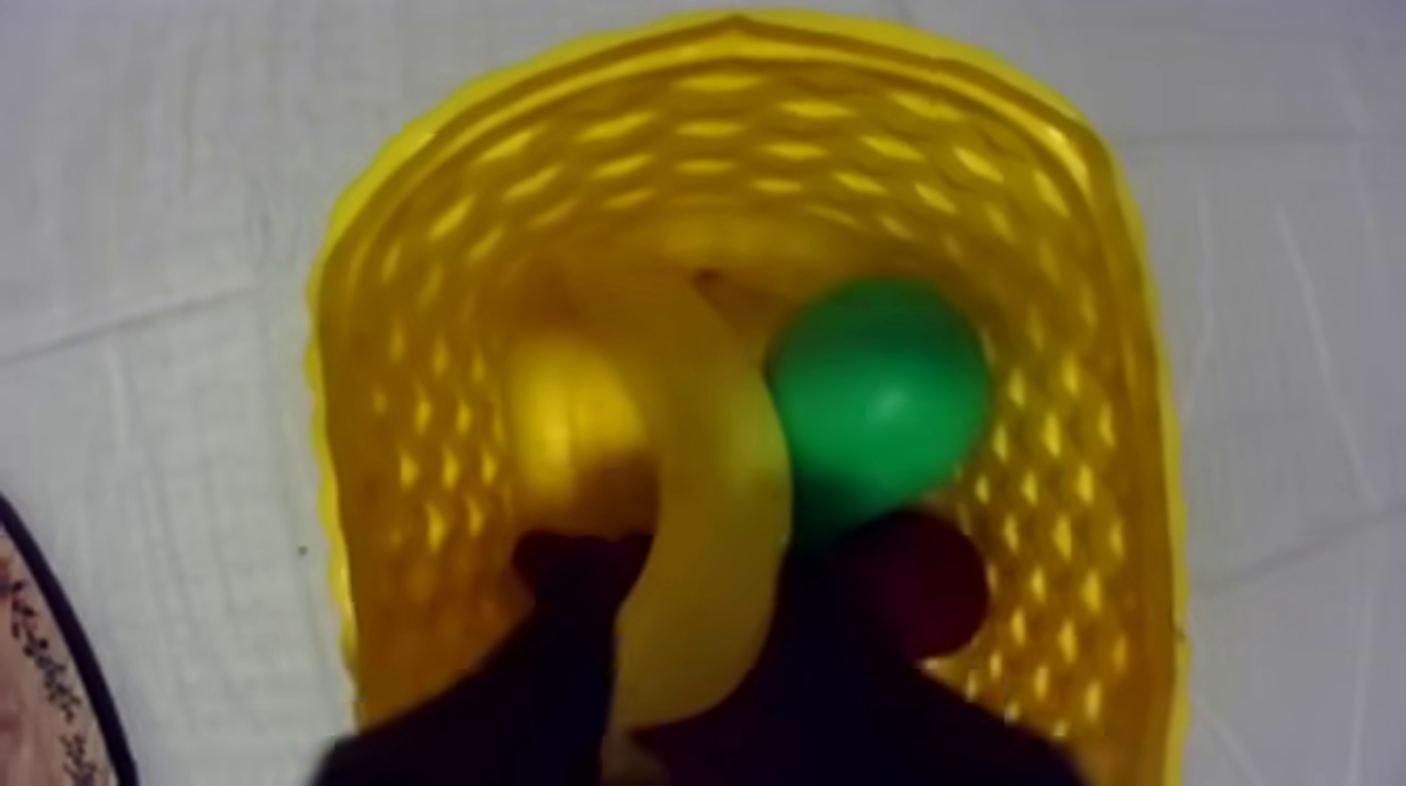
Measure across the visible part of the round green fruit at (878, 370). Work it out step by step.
True span ≈ 5.9 cm
Endpoints: (863, 279), (900, 505)
Span in pixels = √((900 - 863)² + (505 - 279)²) = 229 px
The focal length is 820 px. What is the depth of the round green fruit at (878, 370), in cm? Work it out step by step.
Depth = focal length × true span / span in pixels = 820 × 5.9 / 229 = 21.1 cm
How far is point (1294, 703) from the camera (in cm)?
25.6
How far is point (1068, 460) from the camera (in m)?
0.19
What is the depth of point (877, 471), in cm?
19.7
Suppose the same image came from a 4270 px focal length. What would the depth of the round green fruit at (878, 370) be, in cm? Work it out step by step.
Depth = focal length × true span / span in pixels = 4270 × 5.9 / 229 = 110.0 cm
